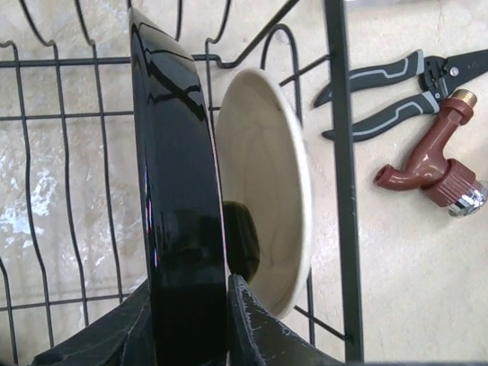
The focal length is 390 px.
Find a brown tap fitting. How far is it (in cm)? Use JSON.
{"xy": [436, 174], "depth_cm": 31.8}
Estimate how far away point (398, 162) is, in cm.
33.8
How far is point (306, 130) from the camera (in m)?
0.323
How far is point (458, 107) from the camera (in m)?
0.318
